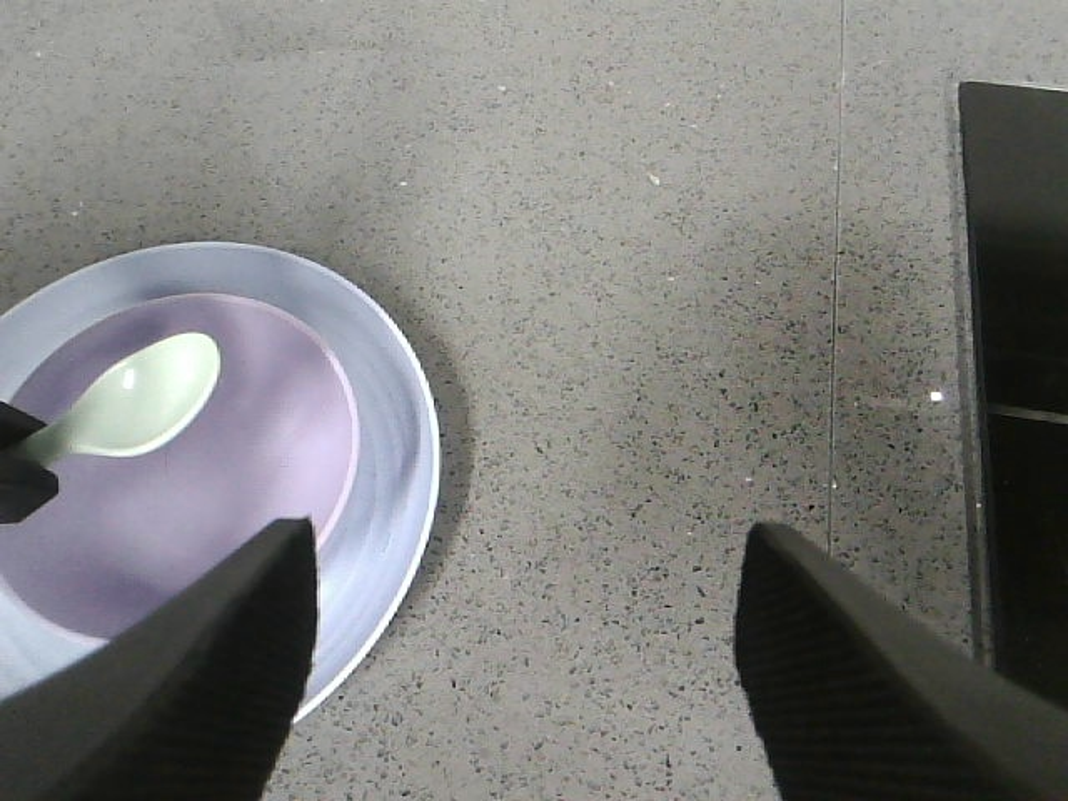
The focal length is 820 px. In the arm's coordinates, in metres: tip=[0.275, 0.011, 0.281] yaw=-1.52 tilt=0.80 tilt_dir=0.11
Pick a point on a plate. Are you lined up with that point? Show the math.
Plate: at (372, 551)
Where the gripper would land if lowered straight down: (556, 684)
Error right in the picture ≈ -0.072 m
Error up in the picture ≈ 0.048 m
Picture right, in the arm's axes = (cos(yaw), sin(yaw)) = (cos(-1.52), sin(-1.52)) = (0.051, -0.999)
Picture up, in the arm's axes = (-sin(yaw), cos(yaw)) = (0.999, 0.051)
Move = error right * picture right + error up * picture up = -0.072 * (0.051, -0.999) + 0.048 * (0.999, 0.051) = (0.044, 0.074) m
New position = tip + move = (0.275, 0.011) + (0.044, 0.074) = (0.319, 0.085) m
Distance to move = sqrt(0.044^2 + 0.074^2) = 0.086 m
Lined up (within 0.02 m)? 0.086 >= 0.02, so no
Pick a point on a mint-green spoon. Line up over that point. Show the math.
Mint-green spoon: at (151, 392)
Where the gripper would land if lowered straight down: (556, 684)
Error right in the picture ≈ -0.141 m
Error up in the picture ≈ 0.091 m
Picture right, in the arm's axes = (cos(yaw), sin(yaw)) = (cos(-1.52), sin(-1.52)) = (0.051, -0.999)
Picture up, in the arm's axes = (-sin(yaw), cos(yaw)) = (0.999, 0.051)
Move = error right * picture right + error up * picture up = -0.141 * (0.051, -0.999) + 0.091 * (0.999, 0.051) = (0.084, 0.145) m
New position = tip + move = (0.275, 0.011) + (0.084, 0.145) = (0.359, 0.156) m
Distance to move = sqrt(0.084^2 + 0.145^2) = 0.168 m
Lined up before the move (within 0.02 m)? 0.168 >= 0.02, so no
